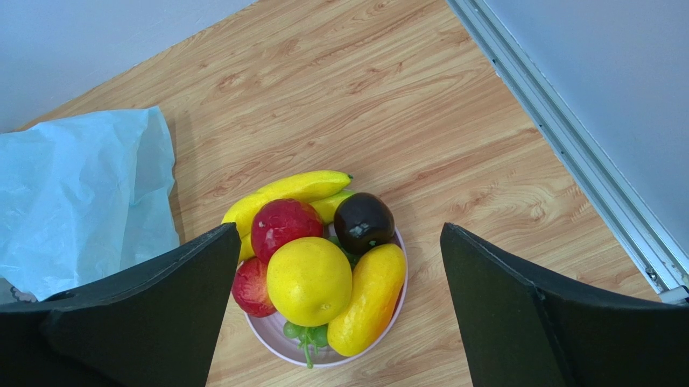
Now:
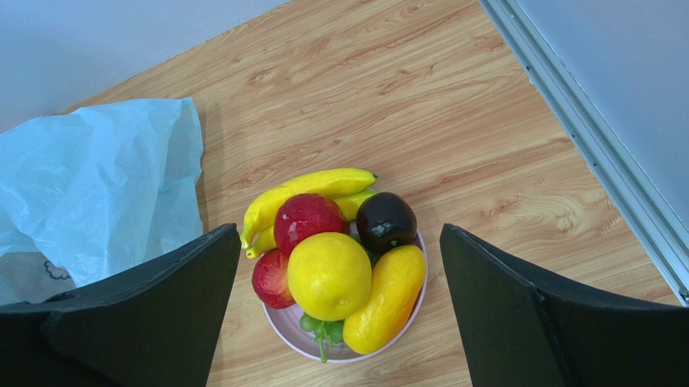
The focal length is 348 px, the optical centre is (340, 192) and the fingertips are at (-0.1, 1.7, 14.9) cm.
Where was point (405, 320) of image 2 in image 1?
[388, 319]
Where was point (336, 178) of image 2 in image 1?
[311, 181]
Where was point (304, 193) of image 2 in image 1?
[280, 199]
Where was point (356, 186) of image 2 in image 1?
[331, 188]
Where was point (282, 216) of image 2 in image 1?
[258, 223]
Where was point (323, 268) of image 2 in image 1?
[302, 275]
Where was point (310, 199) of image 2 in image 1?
[286, 204]
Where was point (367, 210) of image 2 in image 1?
[344, 212]
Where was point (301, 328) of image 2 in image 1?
[285, 335]
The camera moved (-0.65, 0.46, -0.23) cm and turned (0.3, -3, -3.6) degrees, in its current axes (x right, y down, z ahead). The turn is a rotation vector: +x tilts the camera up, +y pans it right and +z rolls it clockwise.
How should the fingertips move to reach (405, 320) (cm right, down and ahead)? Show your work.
In image 1: (388, 319)
Lens distortion: small
With the camera's turn undone = (388, 319) rotated by (-0.3, 3, 3.6) degrees = (399, 325)
Disparity in x = 399 - 405 = -6 px, too small to triangulate
Depth ≈ 33.5 cm
Right of the camera = (x - centre x) · depth / focal length = (405 - 340) · 33.5 / 348 = 6.3 cm
Down from the camera = (y - centre y) · depth / focal length = (320 - 192) · 33.5 / 348 = 12.3 cm
From the fingertips = (right, down, depth) - fingertips = (6.3, 12.3, 33.5) - (-0.1, 1.7, 14.9) = (6.4, 10.6, 18.6) cm
Would the fingertips close on that exact spot? no
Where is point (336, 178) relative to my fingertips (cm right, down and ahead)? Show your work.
In image 1: (311, 181)
Lens distortion: small
With the camera's turn undone = (311, 181) rotated by (-0.3, 3, 3.6) degrees = (330, 182)
Disparity in x = 330 - 336 = -6 px, too small to triangulate
Depth ≈ 39.6 cm
Right of the camera = (x - centre x) · depth / focal length = (336 - 340) · 39.6 / 348 = -0.5 cm
Down from the camera = (y - centre y) · depth / focal length = (178 - 192) · 39.6 / 348 = -1.6 cm
From the fingertips = (right, down, depth) - fingertips = (-0.5, -1.6, 39.6) - (-0.1, 1.7, 14.9) = (-0.4, -3.3, 24.7) cm
Would the fingertips close on that exact spot? no
